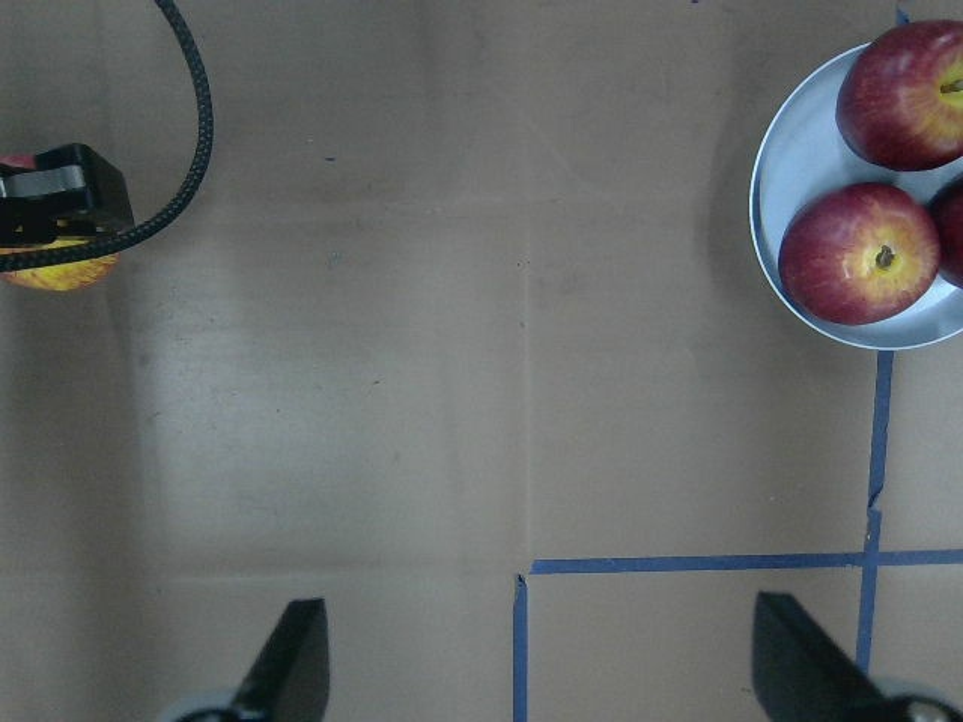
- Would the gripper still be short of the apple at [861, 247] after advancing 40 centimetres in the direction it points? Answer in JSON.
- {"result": false}
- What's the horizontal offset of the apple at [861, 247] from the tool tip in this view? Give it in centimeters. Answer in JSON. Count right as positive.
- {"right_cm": 18.6}
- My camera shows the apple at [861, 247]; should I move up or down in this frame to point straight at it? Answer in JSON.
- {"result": "up"}
